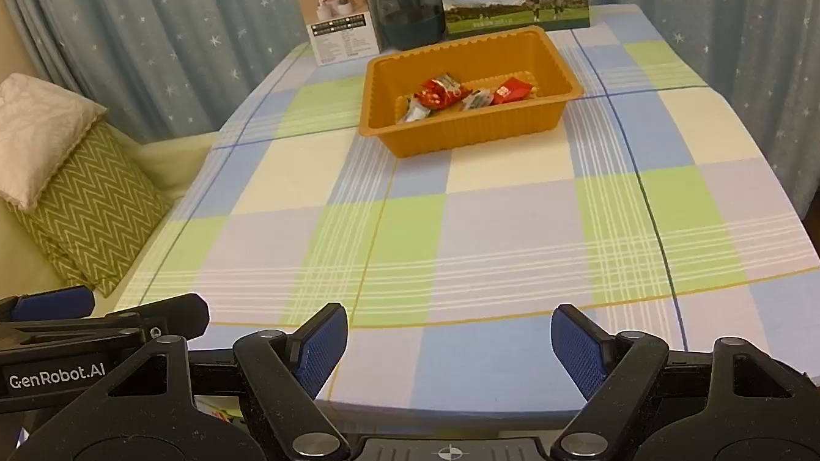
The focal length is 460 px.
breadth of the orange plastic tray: 0.270 metres
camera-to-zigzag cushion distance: 0.973 metres
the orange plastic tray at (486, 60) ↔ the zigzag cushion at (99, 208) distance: 1.070 metres
